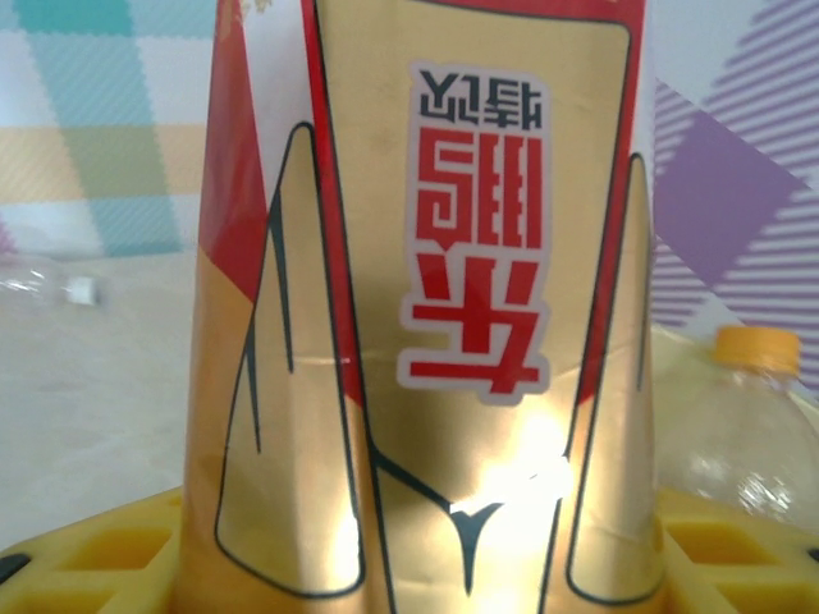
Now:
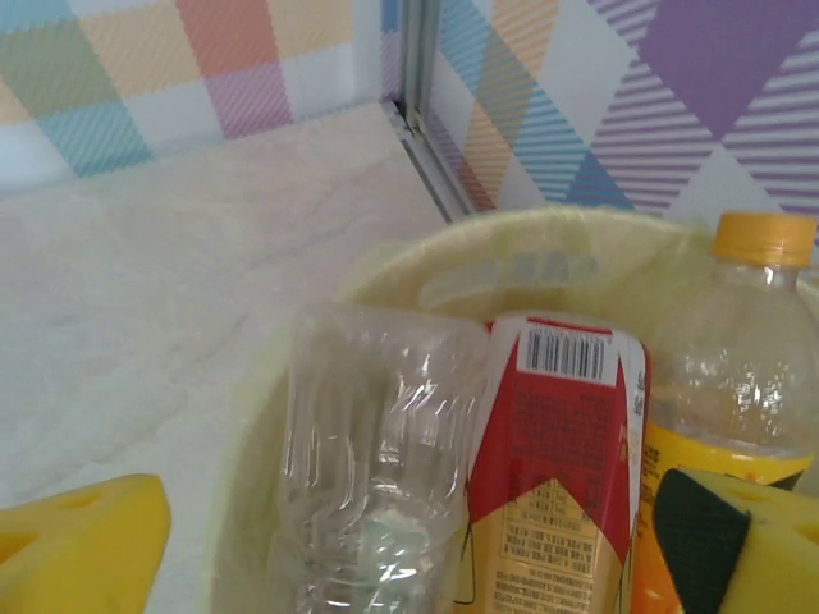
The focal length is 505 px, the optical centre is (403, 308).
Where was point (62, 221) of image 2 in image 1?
[81, 293]
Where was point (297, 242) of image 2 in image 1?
hidden
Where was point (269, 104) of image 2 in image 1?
hidden
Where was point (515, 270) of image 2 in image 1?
hidden
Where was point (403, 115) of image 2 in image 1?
hidden
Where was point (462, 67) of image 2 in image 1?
hidden
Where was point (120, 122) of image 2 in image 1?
[162, 214]
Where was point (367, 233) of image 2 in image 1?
hidden
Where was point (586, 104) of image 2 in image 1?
hidden
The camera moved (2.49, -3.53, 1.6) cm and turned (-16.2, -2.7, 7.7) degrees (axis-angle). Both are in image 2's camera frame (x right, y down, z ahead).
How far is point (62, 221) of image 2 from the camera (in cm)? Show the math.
In image 1: (81, 293)
Lens distortion: small
Without the rotation = (81, 293) rotated by (16.2, 2.7, -7.7) degrees = (94, 191)
Parallax in x = 94 - 62 = 32 px
Pixels from centre = 94 - 403 = -309 px
Depth = (focal length * move right - pixels from centre * move ahead) / parallax = (505 * 2.49 - (-309) * 1.6) / 32 = (1257.45 - (-494.4)) / 32 = 1751.85 / 32 = 54.7 cm
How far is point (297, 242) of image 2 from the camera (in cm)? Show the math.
In image 1: hidden, so can't triangulate
Depth ≈ 55.2 cm
